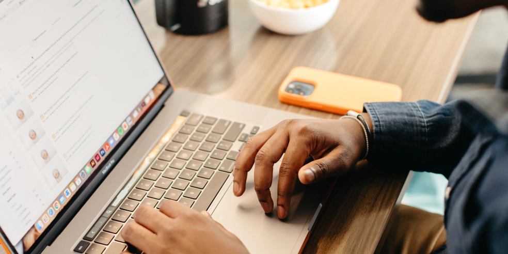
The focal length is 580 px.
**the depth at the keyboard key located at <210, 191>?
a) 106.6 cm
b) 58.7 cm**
b) 58.7 cm

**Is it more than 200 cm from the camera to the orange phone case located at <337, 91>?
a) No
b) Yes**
a) No

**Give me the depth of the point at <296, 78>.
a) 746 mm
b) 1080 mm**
a) 746 mm

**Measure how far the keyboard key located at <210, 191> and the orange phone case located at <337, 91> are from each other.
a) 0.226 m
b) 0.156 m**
a) 0.226 m

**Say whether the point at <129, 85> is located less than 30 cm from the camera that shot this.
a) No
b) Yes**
a) No

